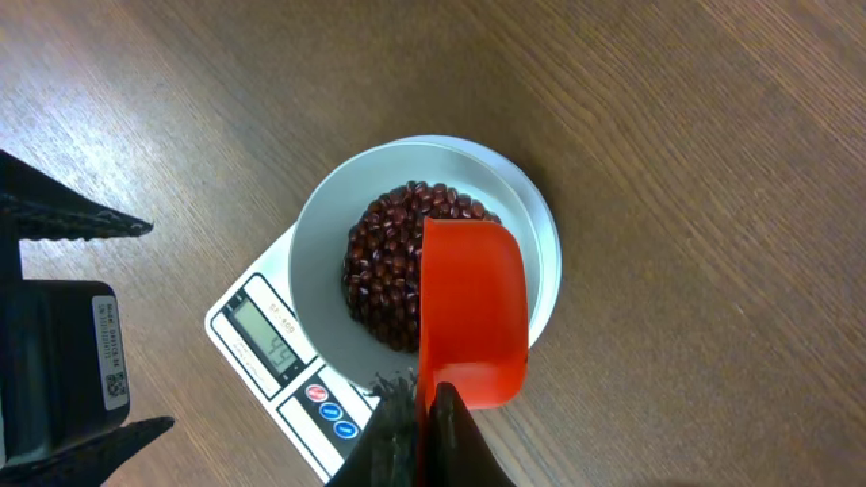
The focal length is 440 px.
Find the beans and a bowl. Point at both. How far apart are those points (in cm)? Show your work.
Beans: pixel (395, 264), depth ≈ 24.2 cm
Bowl: pixel (318, 244), depth ≈ 22.9 cm
Difference in the image plane ≈ 4.1 cm
Depth difference = 24.2 − 22.9 = 1.3 cm
Distance = √(difference in the image plane² + depth difference²) = √(4.1² + 1.3²) = 4.3 cm
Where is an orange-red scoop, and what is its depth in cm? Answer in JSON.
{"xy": [470, 311], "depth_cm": 10.5}
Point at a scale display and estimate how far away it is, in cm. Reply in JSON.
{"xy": [267, 340], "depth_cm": 28.5}
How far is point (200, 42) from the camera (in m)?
0.319
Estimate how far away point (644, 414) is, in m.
0.266
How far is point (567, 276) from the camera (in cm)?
27.5
